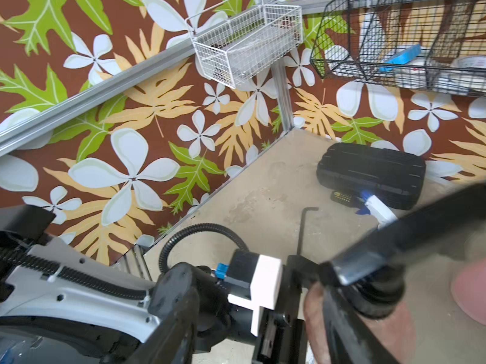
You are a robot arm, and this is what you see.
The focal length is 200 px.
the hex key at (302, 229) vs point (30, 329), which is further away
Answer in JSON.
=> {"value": "hex key at (302, 229)"}
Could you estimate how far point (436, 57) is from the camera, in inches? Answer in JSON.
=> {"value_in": 14.6}
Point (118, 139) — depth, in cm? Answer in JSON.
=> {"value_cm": 55.6}
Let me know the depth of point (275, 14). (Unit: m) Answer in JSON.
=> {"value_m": 0.590}
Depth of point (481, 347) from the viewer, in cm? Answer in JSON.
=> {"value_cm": 29.7}
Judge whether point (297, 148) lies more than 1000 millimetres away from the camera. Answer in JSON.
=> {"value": false}
